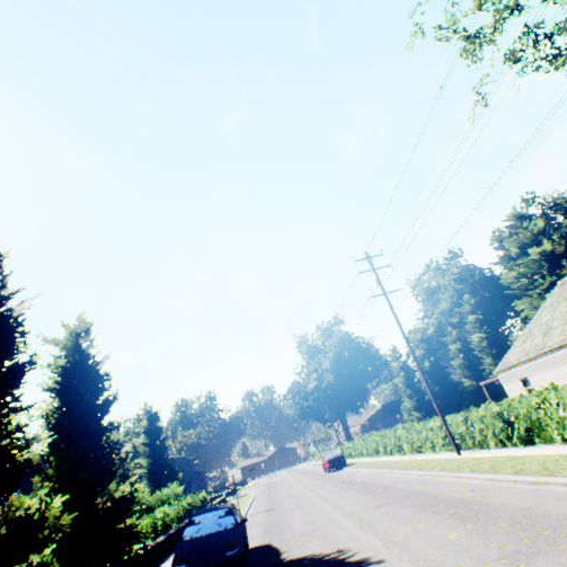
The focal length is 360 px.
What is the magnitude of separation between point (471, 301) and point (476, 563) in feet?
191

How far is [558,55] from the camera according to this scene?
1259cm

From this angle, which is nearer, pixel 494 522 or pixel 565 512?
pixel 565 512

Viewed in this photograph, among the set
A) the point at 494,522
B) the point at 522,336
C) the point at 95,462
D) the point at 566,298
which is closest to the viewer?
the point at 494,522

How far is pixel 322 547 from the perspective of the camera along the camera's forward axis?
33.7 feet

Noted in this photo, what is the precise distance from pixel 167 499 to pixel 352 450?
930 inches

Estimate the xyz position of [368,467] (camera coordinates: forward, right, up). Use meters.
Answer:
(27.49, 6.27, -13.47)

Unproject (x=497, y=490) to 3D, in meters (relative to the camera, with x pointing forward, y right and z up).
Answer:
(10.05, 5.77, -5.55)

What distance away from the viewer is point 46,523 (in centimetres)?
921

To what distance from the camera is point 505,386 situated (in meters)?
28.7

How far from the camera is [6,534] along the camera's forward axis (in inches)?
350

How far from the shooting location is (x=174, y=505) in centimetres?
2401

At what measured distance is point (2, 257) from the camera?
11600mm

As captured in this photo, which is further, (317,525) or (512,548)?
(317,525)

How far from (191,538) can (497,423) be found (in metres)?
12.9

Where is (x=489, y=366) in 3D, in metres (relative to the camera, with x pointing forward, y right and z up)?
(54.39, 30.71, -12.23)

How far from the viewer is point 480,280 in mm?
68424

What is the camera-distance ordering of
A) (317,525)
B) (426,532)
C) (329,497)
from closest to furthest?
(426,532) < (317,525) < (329,497)

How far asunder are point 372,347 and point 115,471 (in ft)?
223

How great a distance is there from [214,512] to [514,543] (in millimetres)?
8530

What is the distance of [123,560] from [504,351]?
56.6 meters

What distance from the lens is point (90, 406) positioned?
1531cm

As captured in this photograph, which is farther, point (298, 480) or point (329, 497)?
point (298, 480)
